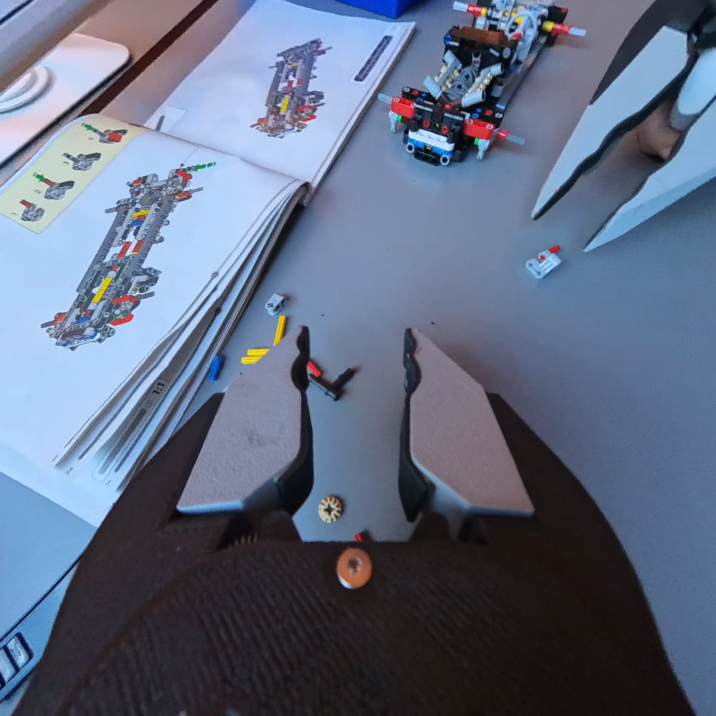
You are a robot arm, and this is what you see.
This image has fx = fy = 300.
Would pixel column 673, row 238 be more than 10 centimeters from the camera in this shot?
yes

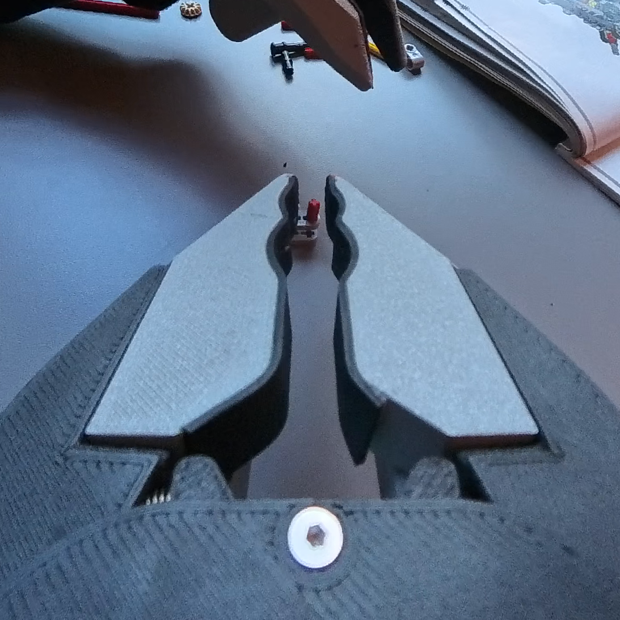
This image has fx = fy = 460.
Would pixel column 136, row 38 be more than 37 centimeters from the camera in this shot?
no

